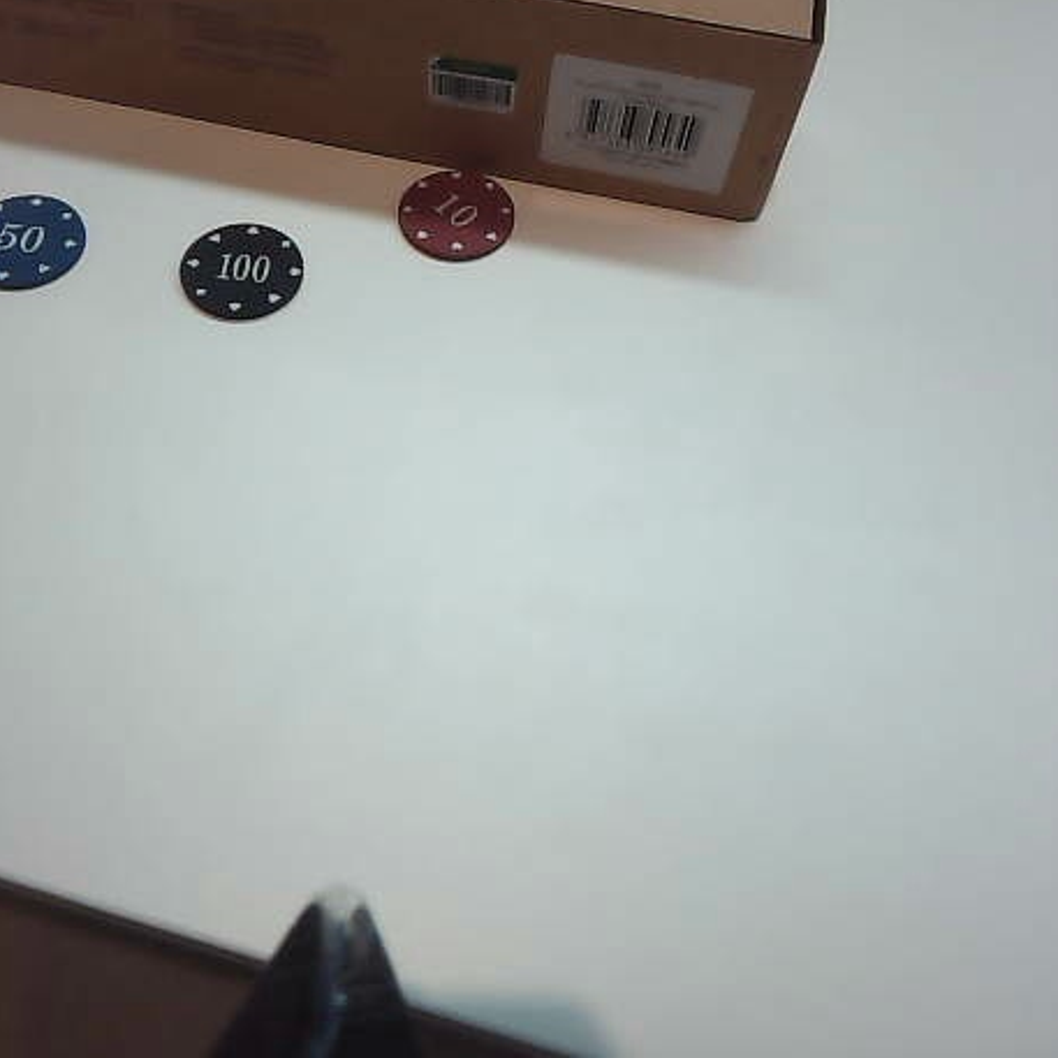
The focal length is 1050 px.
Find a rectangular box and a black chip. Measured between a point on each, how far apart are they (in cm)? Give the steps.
Rectangular box: pixel (353, 52), depth ≈ 32.9 cm
Black chip: pixel (244, 272), depth ≈ 33.1 cm
Difference in the image plane ≈ 7.6 cm
Depth difference = 33.1 − 32.9 = 0.2 cm
Distance = √(difference in the image plane² + depth difference²) = √(7.6² + 0.2²) = 7.6 cm
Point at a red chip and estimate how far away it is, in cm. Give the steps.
Pixel: (454, 214)
Edges: (399, 214), (512, 214)
Apparent span = 512 − 399 = 113 px
Real span ≈ 3.7 cm
Distance = focal length × real span / apparent span = 1050 × 3.7 / 113 = 34.4 cm
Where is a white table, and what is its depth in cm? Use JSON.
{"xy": [651, 616], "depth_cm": 27.6}
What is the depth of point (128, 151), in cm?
35.8
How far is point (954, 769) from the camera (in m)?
0.26
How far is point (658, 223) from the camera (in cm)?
34.6
